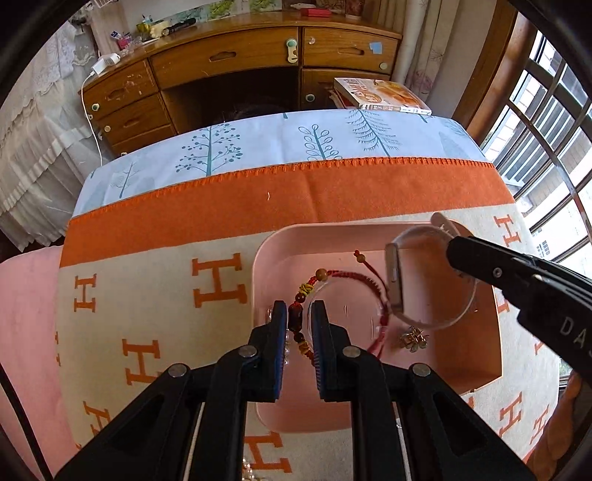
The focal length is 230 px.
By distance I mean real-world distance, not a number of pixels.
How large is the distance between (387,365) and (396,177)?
0.21m

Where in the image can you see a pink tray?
(481, 355)

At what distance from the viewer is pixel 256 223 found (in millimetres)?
199

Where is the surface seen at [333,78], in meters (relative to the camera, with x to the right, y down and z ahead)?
(0.132, -0.596, 0.611)

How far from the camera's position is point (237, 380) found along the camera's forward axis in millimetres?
62

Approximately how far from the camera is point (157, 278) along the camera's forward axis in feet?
0.59

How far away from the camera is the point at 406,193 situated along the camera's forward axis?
21.4cm

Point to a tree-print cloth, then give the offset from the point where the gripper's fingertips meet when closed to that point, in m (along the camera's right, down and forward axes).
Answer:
(296, 143), offset (0.002, -0.161, 0.114)

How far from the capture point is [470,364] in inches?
5.14

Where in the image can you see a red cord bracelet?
(348,276)

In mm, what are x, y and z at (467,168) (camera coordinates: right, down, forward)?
(242, -116, 235)

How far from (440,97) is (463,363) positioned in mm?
859

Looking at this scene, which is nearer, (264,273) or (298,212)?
(264,273)

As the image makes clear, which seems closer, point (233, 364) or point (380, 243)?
point (233, 364)

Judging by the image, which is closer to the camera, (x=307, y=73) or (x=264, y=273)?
(x=264, y=273)

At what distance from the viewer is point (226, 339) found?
0.16 m

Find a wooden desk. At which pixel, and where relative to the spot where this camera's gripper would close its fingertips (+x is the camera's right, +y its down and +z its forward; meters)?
(237,63), offset (-0.184, -0.638, 0.399)

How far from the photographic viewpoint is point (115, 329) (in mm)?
158

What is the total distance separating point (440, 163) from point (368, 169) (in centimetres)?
11.2

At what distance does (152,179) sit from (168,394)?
256 mm

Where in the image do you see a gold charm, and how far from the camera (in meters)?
[413, 339], 0.149 meters

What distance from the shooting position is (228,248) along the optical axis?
0.19 metres
